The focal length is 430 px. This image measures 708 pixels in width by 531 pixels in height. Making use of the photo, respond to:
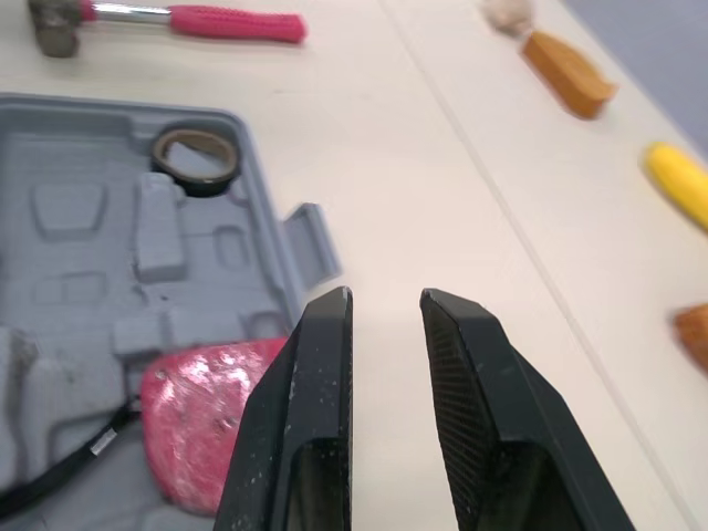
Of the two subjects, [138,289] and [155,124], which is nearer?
[138,289]

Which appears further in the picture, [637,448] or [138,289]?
[637,448]

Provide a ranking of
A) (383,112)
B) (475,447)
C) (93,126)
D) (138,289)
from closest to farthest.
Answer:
(475,447) → (138,289) → (93,126) → (383,112)

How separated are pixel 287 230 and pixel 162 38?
0.193m

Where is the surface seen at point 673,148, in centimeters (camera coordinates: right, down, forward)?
(29.7, -11.0, 39.6)

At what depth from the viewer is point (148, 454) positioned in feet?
0.467

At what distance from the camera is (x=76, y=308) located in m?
0.170

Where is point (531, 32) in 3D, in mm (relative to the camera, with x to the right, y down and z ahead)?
(187, -250, 453)

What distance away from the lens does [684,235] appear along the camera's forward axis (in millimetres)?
389

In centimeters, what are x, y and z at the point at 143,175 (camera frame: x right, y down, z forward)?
(-10.1, -4.3, 20.3)

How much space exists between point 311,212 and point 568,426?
6.00 inches

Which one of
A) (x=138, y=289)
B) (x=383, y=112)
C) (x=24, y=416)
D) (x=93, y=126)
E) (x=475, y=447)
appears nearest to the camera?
(x=475, y=447)

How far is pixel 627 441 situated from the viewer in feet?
0.798

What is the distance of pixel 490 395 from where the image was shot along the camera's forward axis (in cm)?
6.1

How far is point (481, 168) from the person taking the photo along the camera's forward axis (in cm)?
33.9

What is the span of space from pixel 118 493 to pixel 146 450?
0.055 ft

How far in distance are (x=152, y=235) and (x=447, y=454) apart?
0.537 feet

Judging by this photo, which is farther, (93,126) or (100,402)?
(93,126)

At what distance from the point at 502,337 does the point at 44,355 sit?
163 mm

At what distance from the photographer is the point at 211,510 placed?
0.137 m

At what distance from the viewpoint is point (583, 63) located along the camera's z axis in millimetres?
446

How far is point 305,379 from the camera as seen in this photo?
0.064 meters
